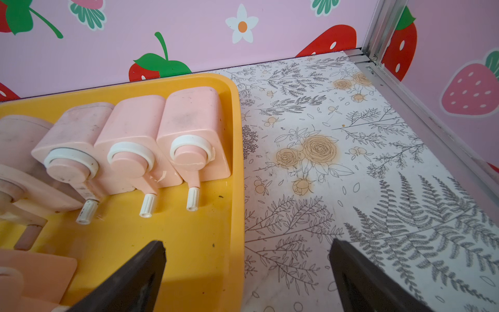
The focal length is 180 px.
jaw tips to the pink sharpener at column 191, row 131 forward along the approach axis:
2.9 in
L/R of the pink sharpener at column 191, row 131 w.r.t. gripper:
left
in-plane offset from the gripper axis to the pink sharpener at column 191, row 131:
left 1.8 in; up 1.5 in
